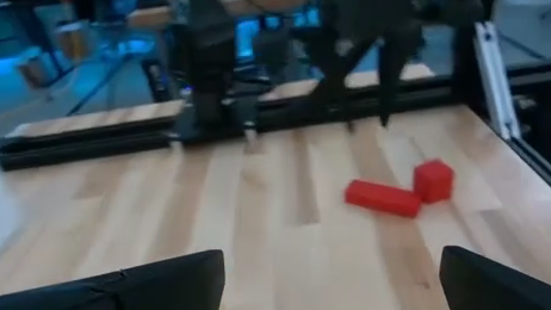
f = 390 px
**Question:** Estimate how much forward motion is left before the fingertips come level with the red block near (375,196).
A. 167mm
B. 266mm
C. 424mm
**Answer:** B.

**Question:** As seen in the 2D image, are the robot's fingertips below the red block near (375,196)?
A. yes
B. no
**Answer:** A.

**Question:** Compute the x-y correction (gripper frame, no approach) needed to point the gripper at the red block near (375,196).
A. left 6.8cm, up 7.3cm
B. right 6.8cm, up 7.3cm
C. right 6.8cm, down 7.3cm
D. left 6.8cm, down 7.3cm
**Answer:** C.

